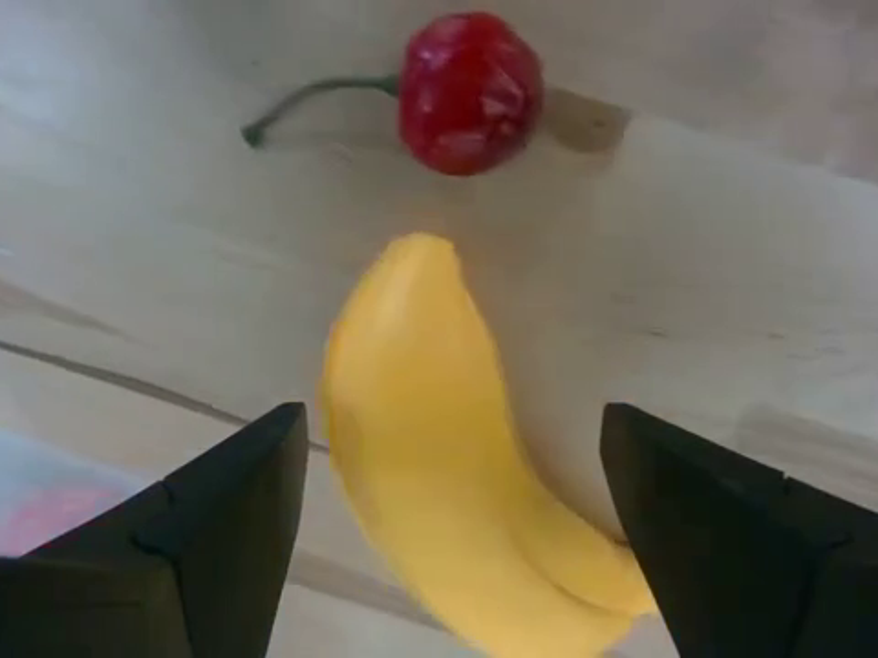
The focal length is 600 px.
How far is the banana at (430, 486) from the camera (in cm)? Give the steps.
Physical size ~ 3.8 cm
Opposite edges: (361, 528), (517, 436)
Size in the image = sqrt((517 - 361)**2 + (528 - 436)**2) = 181 px
Distance from the camera = focal length * physical size / size in the image = 600 * 3.8 / 181 = 12.6 cm
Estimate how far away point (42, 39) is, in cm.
11.6
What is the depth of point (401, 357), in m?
0.12
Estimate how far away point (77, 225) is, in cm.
13.1
